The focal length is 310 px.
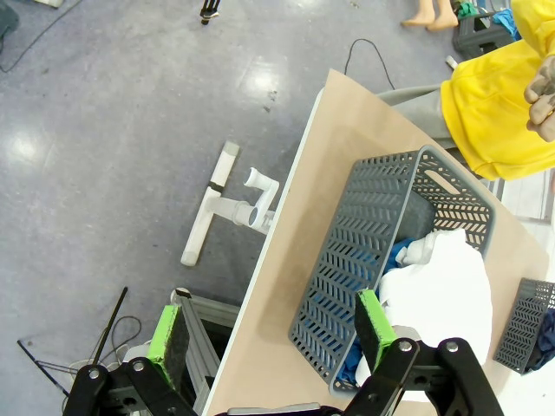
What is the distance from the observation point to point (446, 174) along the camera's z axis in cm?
36.8

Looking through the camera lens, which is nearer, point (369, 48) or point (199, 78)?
point (199, 78)

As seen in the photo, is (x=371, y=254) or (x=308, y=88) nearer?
(x=371, y=254)

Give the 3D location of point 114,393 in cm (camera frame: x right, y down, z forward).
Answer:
(-5.4, 6.1, 8.2)

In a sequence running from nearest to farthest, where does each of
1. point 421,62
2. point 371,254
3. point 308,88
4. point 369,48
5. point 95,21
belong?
point 371,254
point 95,21
point 308,88
point 369,48
point 421,62

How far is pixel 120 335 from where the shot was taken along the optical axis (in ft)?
3.701

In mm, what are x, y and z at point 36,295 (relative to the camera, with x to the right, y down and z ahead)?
(-970, 343, 971)

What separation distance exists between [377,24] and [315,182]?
1560mm

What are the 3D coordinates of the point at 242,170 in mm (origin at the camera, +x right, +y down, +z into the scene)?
(-141, -164, 1273)

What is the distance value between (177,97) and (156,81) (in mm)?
107

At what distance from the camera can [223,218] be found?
4.155 ft

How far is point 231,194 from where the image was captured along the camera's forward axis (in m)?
1.264

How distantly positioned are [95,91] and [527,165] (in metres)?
1.421

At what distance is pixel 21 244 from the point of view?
0.933 m

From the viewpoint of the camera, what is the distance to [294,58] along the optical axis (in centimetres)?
131.1

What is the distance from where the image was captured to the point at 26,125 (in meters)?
0.900

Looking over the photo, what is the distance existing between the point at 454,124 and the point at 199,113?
3.017ft

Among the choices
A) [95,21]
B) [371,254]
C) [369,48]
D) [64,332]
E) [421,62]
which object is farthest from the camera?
[421,62]

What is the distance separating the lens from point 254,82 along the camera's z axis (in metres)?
1.252

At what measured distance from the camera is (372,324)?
108mm

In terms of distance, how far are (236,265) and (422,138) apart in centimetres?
98.5

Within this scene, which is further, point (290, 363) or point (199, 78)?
point (199, 78)

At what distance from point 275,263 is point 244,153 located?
929 millimetres
